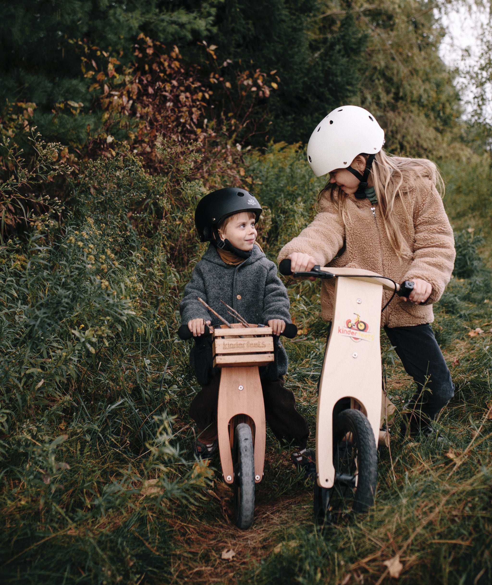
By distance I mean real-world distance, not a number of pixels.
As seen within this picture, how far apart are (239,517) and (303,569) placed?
1.95 feet

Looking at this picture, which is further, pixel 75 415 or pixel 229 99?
pixel 229 99

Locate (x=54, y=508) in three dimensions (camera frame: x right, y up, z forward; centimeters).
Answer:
(-83, -94, 212)

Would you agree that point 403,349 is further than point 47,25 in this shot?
No

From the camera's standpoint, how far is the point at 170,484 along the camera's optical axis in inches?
88.5

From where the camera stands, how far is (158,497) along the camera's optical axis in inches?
86.7

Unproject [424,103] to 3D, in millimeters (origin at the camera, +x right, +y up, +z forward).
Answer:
(4747, 5029, 13023)

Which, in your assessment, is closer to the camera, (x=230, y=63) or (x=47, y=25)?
(x=47, y=25)

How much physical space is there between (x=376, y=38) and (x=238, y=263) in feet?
37.2

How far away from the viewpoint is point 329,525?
2080 millimetres

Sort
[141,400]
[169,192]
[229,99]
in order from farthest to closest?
[229,99] > [169,192] > [141,400]

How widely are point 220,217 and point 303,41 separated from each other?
740cm

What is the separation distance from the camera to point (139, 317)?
11.4ft

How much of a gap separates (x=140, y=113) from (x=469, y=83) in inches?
291

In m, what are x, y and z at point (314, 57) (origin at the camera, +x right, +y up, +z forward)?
(1.40, 4.84, 10.04)

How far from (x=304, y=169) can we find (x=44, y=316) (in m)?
4.59

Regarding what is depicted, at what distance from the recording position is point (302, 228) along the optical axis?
5324 mm

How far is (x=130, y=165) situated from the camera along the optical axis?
4199mm

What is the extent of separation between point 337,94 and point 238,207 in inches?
301

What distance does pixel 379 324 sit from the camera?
2385 mm

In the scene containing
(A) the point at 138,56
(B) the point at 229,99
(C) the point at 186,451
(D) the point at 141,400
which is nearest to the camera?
(C) the point at 186,451

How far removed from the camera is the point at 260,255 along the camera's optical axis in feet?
9.50

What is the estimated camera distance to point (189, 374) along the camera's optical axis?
3.34 metres
